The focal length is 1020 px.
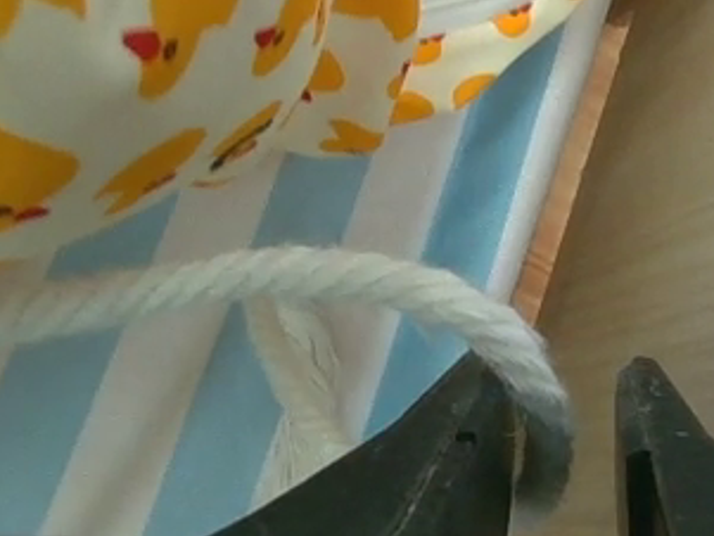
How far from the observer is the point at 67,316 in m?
0.125

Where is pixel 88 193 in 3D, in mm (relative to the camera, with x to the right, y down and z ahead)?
(-25, -7, 105)

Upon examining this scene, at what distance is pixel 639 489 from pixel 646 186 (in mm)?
184

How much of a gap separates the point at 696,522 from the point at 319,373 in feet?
0.559

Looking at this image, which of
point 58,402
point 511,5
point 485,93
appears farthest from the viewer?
point 485,93

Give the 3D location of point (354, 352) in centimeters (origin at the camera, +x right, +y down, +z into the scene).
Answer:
(0.1, 2.0, 25.3)

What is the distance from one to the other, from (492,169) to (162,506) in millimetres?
110

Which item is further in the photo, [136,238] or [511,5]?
[136,238]

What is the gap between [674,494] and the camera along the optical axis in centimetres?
8.5

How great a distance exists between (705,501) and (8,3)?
0.068m

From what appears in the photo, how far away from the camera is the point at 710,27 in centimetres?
26.2

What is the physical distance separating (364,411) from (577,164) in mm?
130

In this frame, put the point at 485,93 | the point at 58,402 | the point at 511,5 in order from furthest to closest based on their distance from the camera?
the point at 485,93
the point at 58,402
the point at 511,5

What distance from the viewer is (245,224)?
0.255m

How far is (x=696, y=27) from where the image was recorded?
0.273 meters

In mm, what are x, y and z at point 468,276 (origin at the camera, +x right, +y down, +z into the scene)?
(28, 2, 254)

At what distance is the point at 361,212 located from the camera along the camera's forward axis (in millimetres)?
260

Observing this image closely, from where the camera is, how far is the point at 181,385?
0.246 meters

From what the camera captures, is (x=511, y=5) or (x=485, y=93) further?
(x=485, y=93)

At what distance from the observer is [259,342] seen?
0.243 metres

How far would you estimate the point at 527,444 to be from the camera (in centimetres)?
13.3

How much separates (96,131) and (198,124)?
14 mm
